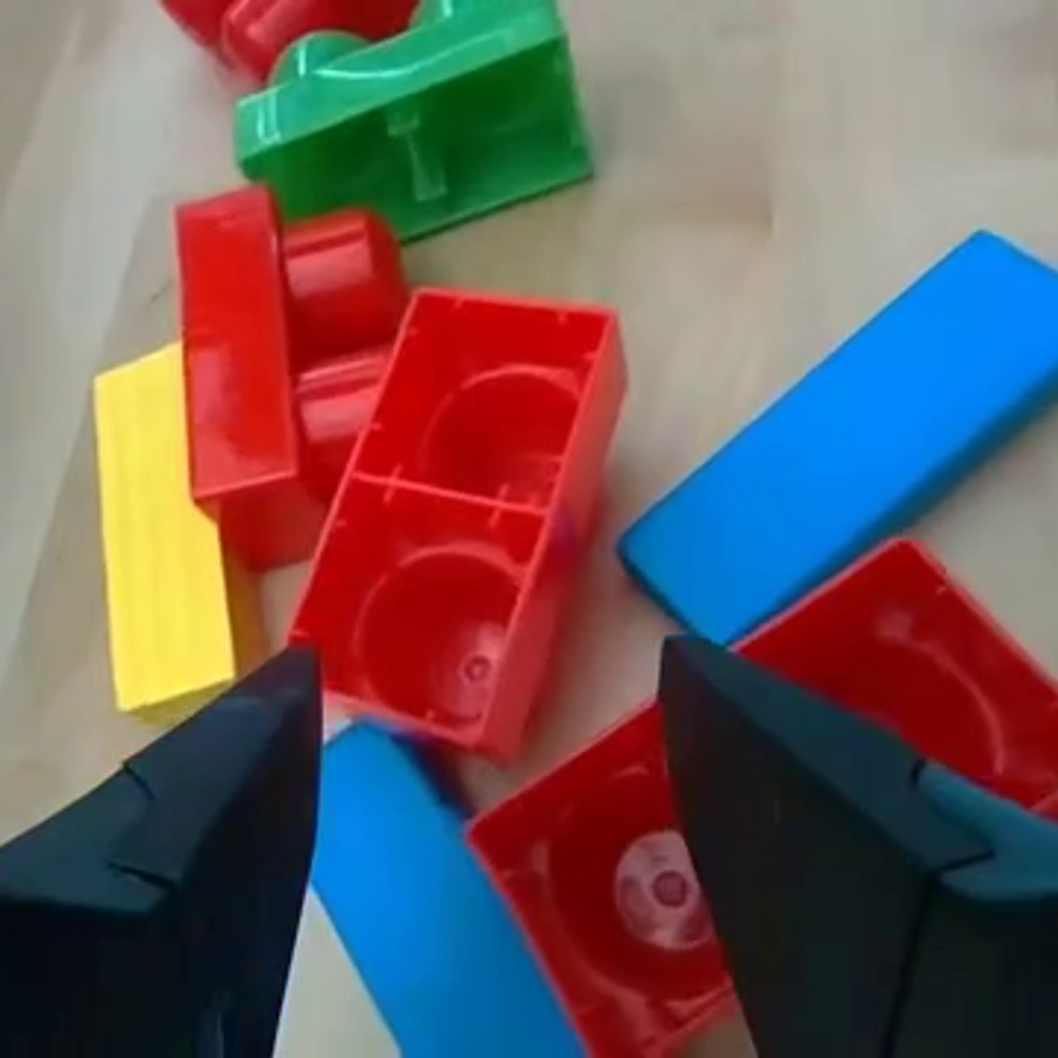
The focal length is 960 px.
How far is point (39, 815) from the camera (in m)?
0.176
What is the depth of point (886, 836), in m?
0.063
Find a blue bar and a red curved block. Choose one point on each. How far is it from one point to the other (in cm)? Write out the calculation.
Blue bar: at (974, 351), depth ~ 13.6 cm
Red curved block: at (295, 292), depth ~ 16.8 cm
Gap across the image ~ 10.2 cm
Depth gap = 16.8 - 13.6 = 3.2 cm
Distance = sqrt(gap across the image**2 + depth gap**2) = sqrt(10.2**2 + 3.2**2) = 10.7 cm
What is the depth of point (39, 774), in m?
0.180
